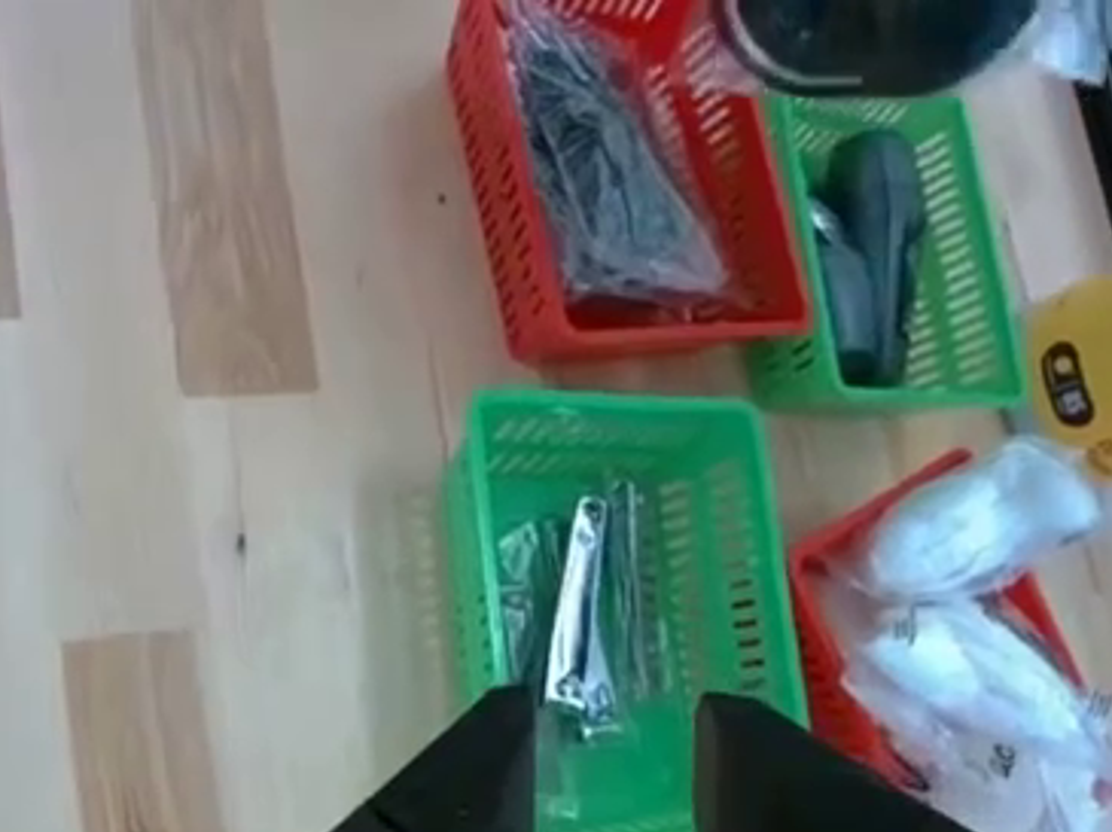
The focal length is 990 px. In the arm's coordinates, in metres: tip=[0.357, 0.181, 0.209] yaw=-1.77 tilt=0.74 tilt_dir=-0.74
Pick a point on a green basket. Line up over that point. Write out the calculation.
Green basket: pixel (595, 638)
Spot straight below the gripper: (249, 776)
Error right in the picture: about 0.114 m
Error up in the picture: about 0.050 m
Picture right, in the arm's axes = (cos(yaw), sin(yaw)) = (cos(-1.77), sin(-1.77)) = (-0.198, -0.980)
Picture up, in the arm's axes = (-sin(yaw), cos(yaw)) = (0.980, -0.198)
Move = error right * picture right + error up * picture up = 0.114 * (-0.198, -0.980) + 0.050 * (0.980, -0.198) = (0.026, -0.122) m
New position = tip + move = (0.357, 0.181) + (0.026, -0.122) = (0.383, 0.059) m
Length of the move = sqrt(0.026^2 + (-0.122)^2) = 0.125 m
Already lined up (within 0.02 m)? 0.125 >= 0.02, so no
